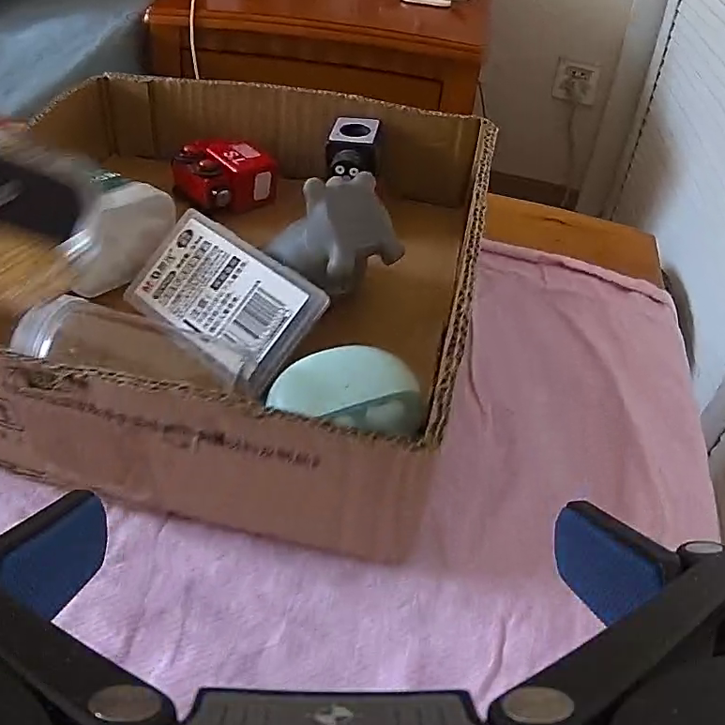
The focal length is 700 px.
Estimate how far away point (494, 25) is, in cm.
117.2
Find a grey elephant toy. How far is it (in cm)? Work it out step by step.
Pixel: (343, 227)
Endpoints: (312, 280), (374, 187)
Size in pixels = √((374 - 312)² + (280 - 187)²) = 112 px
Real size ≈ 4.9 cm
Depth = focal length · real size / size in pixels = 700 · 4.9 / 112 = 30.6 cm
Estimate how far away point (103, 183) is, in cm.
32.4
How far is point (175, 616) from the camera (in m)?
0.237
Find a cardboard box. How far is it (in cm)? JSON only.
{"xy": [171, 447], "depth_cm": 22.9}
